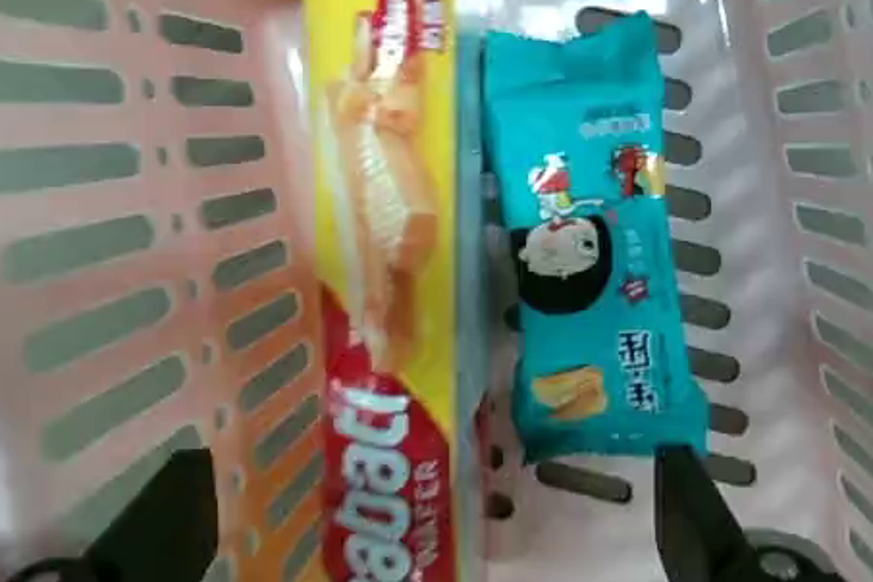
Input: Scanning this image right to left, as in Arabic, would you reach the teal packet at (598, 245) after or before the centre? Format: JSON
Output: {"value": "before"}
Input: With x increasing to the right across the image, is the x-coordinate of the yellow-orange pack at (386, 245) greater than that of the teal packet at (598, 245)? Format: JSON
Output: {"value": "no"}
